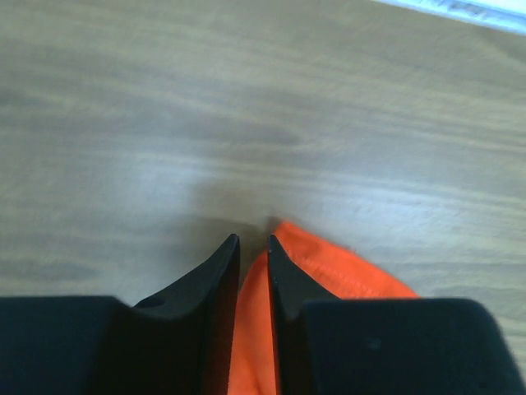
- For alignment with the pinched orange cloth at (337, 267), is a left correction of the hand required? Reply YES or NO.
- NO.
